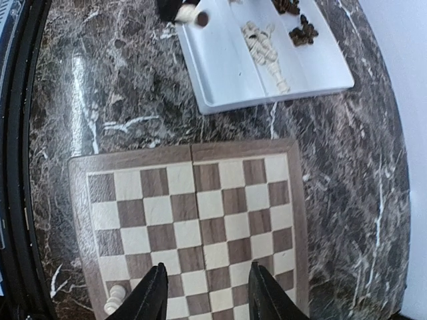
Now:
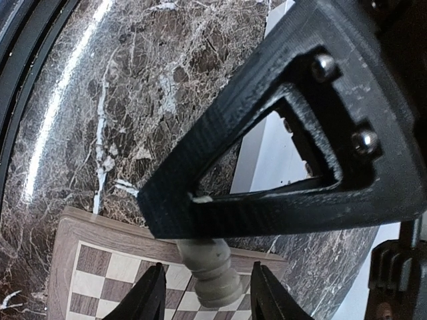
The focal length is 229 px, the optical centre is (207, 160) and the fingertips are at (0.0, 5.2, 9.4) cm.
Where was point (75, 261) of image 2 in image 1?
[87, 194]
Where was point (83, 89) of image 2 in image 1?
[62, 81]
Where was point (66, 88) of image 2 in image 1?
[51, 86]
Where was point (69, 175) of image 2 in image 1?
[70, 137]
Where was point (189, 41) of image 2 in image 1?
[116, 24]
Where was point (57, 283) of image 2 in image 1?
[80, 226]
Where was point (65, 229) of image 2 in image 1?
[72, 169]
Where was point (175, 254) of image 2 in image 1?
[166, 154]
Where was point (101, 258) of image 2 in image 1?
[106, 182]
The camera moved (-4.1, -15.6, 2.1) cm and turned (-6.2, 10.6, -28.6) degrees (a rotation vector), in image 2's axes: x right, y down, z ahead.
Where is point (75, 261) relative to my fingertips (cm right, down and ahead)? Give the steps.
Same point in image 1: (87, 194)
Lens distortion: too large to triangulate
Estimated depth ≈ 17.6 cm
Right of the camera ≈ -12.4 cm
Down from the camera ≈ 9.4 cm
From the fingertips = (right, down, depth) − fingertips = (-12.4, 9.4, 17.6) − (0.0, 5.2, 9.4) = (-12.4, 4.2, 8.2) cm
If I closed now, would that point be between the fingertips? no
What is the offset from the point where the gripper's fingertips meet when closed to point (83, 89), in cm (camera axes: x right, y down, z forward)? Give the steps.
Same point in image 1: (62, 81)
Lens distortion: too large to triangulate
Estimated depth ≈ 18.1 cm
Right of the camera ≈ -11.3 cm
Down from the camera ≈ -6.4 cm
From the fingertips = (right, down, depth) − fingertips = (-11.3, -6.4, 18.1) − (0.0, 5.2, 9.4) = (-11.3, -11.6, 8.7) cm
If I closed now, would that point be between the fingertips? no
